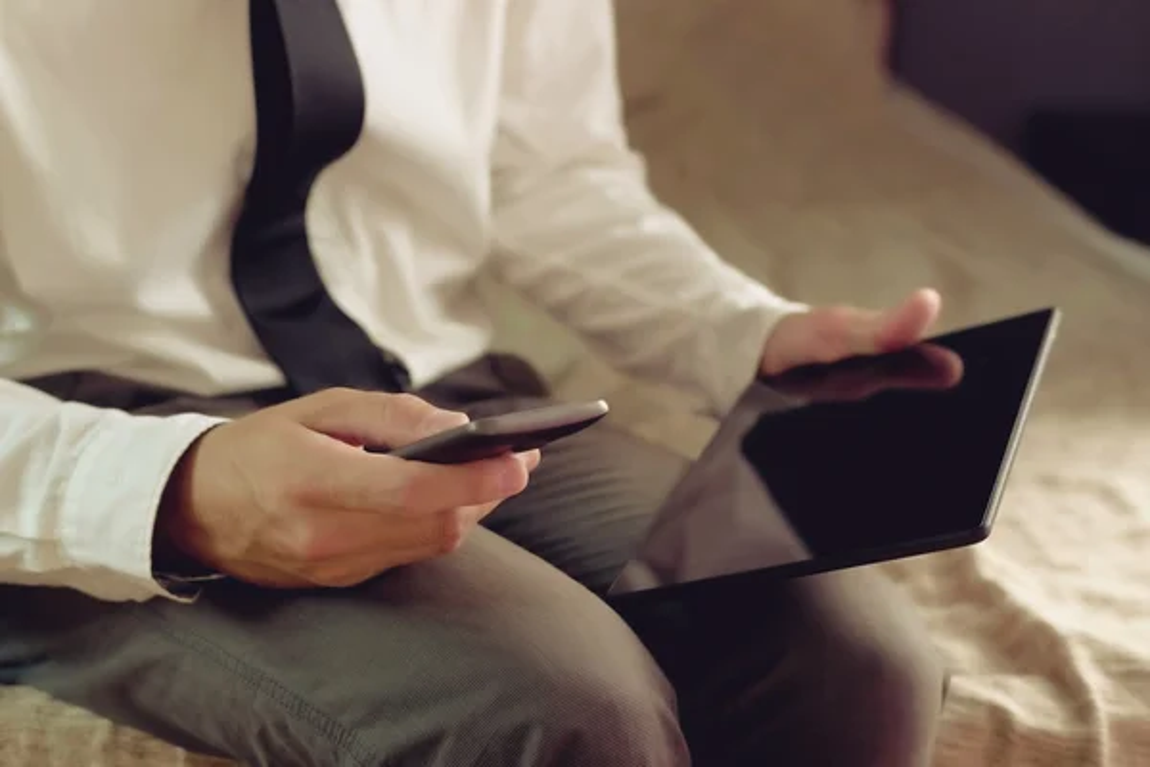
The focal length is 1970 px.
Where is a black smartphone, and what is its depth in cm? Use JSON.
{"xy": [503, 434], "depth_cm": 81.5}
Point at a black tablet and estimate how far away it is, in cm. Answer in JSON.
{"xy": [851, 463], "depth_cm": 101.7}
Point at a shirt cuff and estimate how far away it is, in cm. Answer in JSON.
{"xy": [123, 501], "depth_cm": 88.2}
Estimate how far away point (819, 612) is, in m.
0.987
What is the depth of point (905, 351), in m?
1.096
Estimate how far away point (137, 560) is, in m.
0.884
